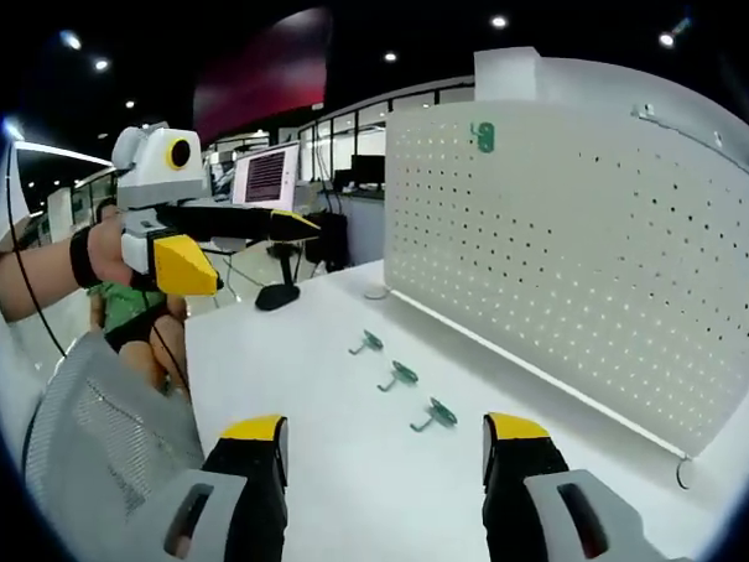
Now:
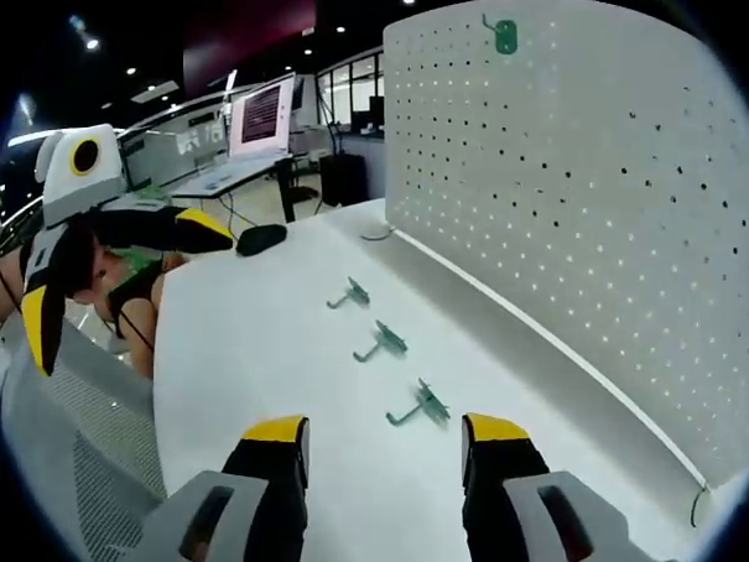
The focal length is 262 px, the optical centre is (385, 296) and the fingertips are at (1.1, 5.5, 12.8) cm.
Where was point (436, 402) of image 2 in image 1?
[446, 412]
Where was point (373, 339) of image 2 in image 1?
[390, 376]
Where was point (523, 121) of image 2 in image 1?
[497, 206]
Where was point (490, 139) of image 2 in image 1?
[473, 219]
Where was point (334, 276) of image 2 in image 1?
[347, 329]
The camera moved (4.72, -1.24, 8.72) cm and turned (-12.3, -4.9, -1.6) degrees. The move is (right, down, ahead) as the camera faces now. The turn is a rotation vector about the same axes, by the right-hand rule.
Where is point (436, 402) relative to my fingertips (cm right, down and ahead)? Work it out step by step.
Match in image 1: (446, 412)
Lens distortion: too large to triangulate
Estimated depth ~ 19.8 cm
Right of the camera ~ 4.2 cm
Down from the camera ~ 8.6 cm
Offset = (right, down, depth) - fingertips = (4.2, 8.6, 19.8) - (1.1, 5.5, 12.8) = (3.1, 3.1, 7.0) cm
Between the fingers? no
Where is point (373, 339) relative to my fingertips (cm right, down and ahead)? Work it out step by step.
Match in image 1: (390, 376)
Lens distortion: small
Corrected for the turn = (390, 376) rotated by (12.3, 4.9, 1.6) degrees = (411, 318)
Disparity in x = 411 - 373 = 38 px
Pixels from centre = 411 - 385 = 26 px
Depth = (focal length * move right - pixels from centre * move ahead) / disparity = (262 * 4.72 - 26 * 8.72) / 38 = (1236.64 - 226.72) / 38 = 1009.92 / 38 = 26.6 cm
Right of the camera = (x - centre x) * depth / focal length = (373 - 385) * 26.6 / 262 = -1.2 cm
Down from the camera = (y - centre y) * depth / focal length = (339 - 296) * 26.6 / 262 = 4.4 cm
Offset = (right, down, depth) - fingertips = (-1.2, 4.4, 26.6) - (1.1, 5.5, 12.8) = (-2.3, -1.1, 13.8) cm
Between the fingers? no
